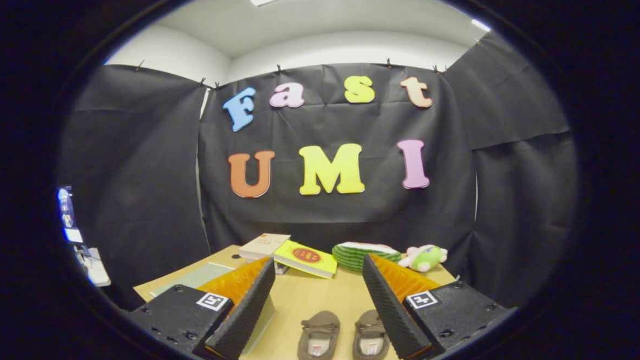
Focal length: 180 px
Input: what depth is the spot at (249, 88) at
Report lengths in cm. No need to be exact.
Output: 113 cm
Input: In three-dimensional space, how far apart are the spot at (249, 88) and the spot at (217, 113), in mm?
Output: 330 mm
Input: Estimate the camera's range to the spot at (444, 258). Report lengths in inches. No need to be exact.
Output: 20 in
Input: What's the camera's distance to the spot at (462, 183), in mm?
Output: 820 mm
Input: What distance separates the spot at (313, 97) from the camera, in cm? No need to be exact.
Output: 104 cm
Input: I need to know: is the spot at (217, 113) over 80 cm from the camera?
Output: yes
